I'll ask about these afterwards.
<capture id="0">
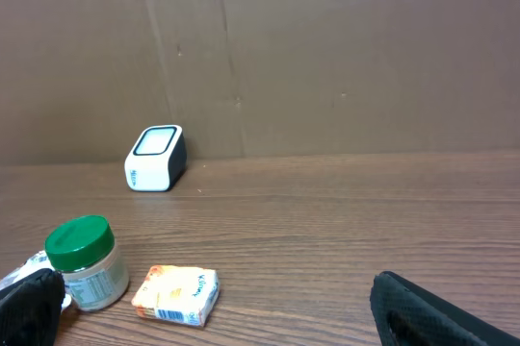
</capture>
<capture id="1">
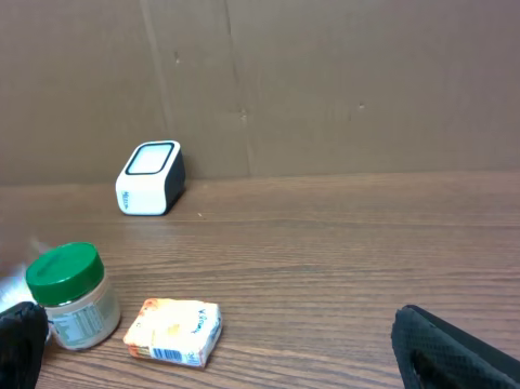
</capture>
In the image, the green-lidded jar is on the left.
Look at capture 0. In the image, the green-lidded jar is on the left.
